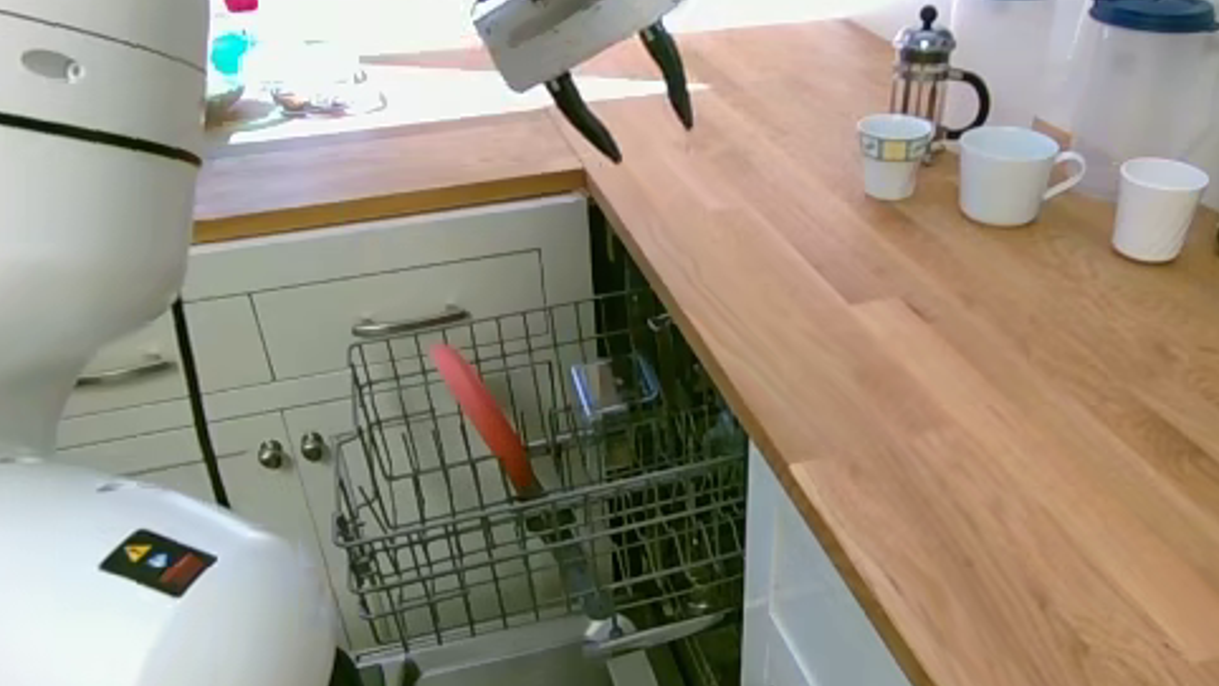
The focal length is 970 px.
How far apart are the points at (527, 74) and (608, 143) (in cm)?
9.7
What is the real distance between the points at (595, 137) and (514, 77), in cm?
9.3
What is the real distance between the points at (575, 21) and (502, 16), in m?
0.073
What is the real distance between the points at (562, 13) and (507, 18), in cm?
5.5
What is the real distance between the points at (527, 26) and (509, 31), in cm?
2.0
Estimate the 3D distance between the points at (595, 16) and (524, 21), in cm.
7.2
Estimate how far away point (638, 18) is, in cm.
85.0
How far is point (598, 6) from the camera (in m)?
0.855
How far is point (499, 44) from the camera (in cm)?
90.5
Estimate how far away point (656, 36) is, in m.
0.862
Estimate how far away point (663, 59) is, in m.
0.872
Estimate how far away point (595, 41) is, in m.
0.874
